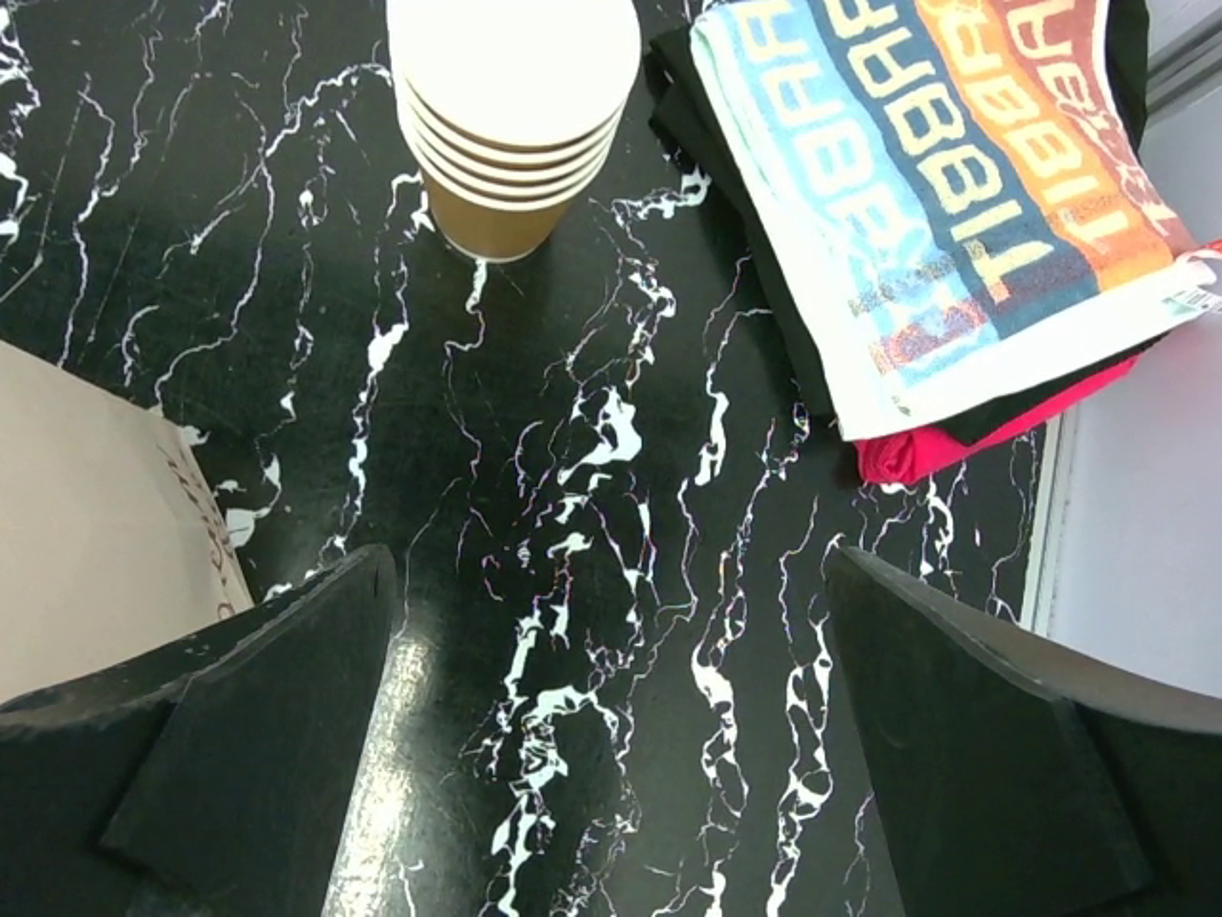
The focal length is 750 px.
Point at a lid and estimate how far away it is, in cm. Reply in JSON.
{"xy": [520, 71], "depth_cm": 25.5}
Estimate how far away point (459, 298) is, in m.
0.385
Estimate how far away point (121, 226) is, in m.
0.353
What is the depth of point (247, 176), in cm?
36.9
